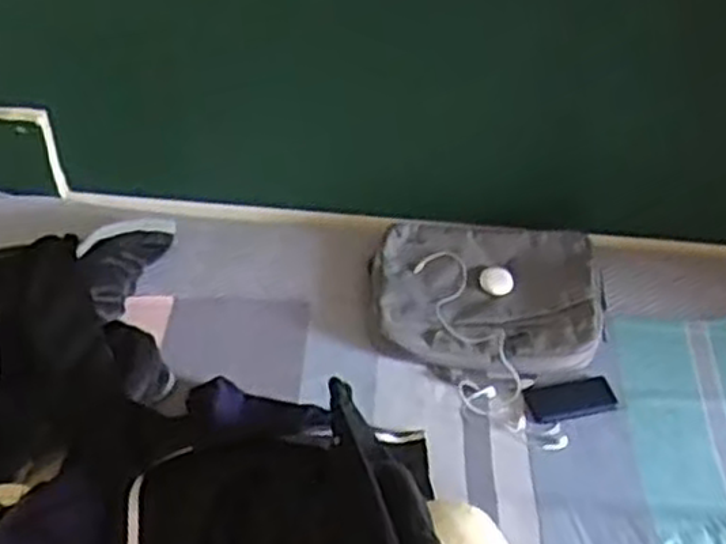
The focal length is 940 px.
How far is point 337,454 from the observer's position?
1.155 m

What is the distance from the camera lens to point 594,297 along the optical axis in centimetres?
177.5

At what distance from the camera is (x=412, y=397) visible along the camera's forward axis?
1619 mm

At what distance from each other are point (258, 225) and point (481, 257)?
1.492 ft

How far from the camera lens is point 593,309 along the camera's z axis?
175.6 centimetres

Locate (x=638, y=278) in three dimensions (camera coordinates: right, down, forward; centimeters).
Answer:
(56.0, 1.2, 188.4)

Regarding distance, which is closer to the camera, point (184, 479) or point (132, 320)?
point (184, 479)

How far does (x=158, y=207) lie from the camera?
196.5 cm

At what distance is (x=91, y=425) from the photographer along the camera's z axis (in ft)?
4.560

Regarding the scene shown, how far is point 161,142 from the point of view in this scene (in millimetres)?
2198

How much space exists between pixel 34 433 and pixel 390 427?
564mm

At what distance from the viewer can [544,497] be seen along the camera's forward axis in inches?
56.69

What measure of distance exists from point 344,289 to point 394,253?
0.560 ft

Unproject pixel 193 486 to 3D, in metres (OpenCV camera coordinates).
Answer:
(-0.225, 0.286, 1.252)

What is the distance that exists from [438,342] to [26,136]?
94.3 centimetres

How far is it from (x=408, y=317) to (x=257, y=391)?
0.990 feet

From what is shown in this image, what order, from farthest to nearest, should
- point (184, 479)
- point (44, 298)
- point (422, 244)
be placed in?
1. point (422, 244)
2. point (44, 298)
3. point (184, 479)

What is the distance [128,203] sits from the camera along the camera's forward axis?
197.3cm

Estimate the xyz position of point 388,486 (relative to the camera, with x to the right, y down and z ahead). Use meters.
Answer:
(0.030, 0.254, 1.106)

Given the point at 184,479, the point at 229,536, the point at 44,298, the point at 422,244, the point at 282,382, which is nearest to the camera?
the point at 229,536

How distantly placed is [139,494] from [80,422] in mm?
193

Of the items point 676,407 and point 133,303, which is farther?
point 133,303

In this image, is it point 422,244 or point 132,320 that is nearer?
point 132,320
